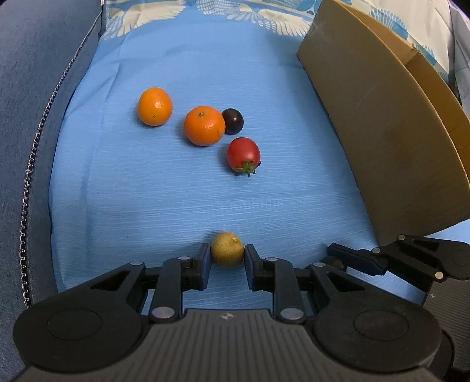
Q: Does the red tomato located at 243,156 have a width larger than 4.7cm?
A: No.
Q: Camera-to-plain blue cloth located at 182,206 range, in centimetres? Round it.
A: Somewhere near 19cm.
Q: At what distance from the camera does the small yellowish-brown fruit located at 227,253 appear, in centimetres? Round it.
A: 15cm or so.
Q: What's the depth to the open cardboard box located at 382,123, in centimetres? Round it.
A: Estimated at 18cm.
Q: What's the depth of the dark plum located at 233,121 in this frame, in centimetres? Round it.
A: Close to 21cm.
Q: Can you measure the plain blue cloth located at 182,206 to the red tomato located at 243,156, in centimetres? Round it.
A: About 7cm apart.
